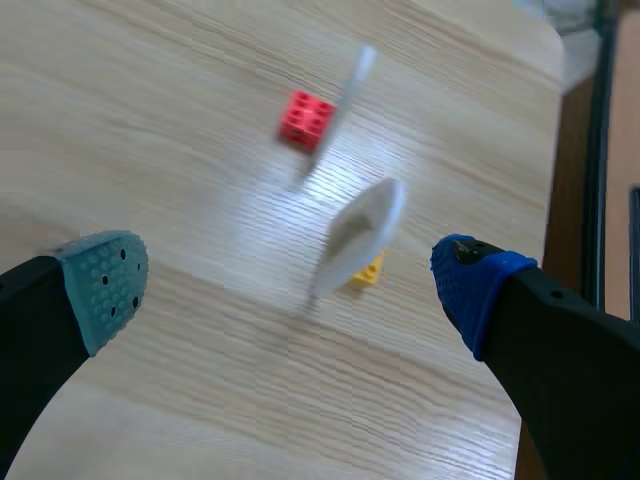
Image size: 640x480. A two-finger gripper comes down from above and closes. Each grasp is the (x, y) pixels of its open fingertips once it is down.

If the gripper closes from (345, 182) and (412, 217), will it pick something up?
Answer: Yes

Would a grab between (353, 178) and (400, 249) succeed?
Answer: Yes

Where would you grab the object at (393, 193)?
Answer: [[340, 206], [404, 236]]

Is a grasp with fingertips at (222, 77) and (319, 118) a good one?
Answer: No

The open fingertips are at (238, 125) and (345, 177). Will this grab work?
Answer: No

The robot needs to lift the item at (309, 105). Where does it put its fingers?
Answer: [[276, 100], [347, 136]]

